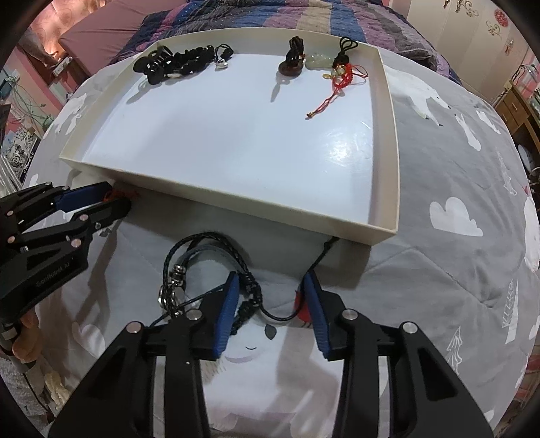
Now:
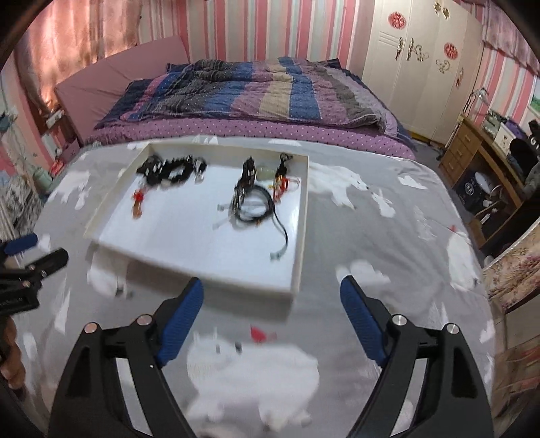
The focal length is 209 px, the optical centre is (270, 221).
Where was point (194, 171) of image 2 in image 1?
[215, 59]
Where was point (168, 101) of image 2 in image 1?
[190, 26]
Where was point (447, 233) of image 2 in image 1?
[523, 194]
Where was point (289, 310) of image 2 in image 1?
[364, 265]
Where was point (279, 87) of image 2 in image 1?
[317, 12]
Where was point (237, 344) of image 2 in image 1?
[269, 324]
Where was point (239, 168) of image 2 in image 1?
[279, 55]
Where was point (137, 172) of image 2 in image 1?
[136, 69]
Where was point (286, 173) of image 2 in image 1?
[348, 62]
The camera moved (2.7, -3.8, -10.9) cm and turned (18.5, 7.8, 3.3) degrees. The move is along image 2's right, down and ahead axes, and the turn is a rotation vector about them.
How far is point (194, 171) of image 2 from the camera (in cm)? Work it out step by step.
In image 1: (215, 59)
Lens distortion: too large to triangulate
Depth ≈ 35.3 cm
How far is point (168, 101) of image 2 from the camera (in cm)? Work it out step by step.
In image 1: (190, 26)
Lens distortion: too large to triangulate
Depth ≈ 108.6 cm
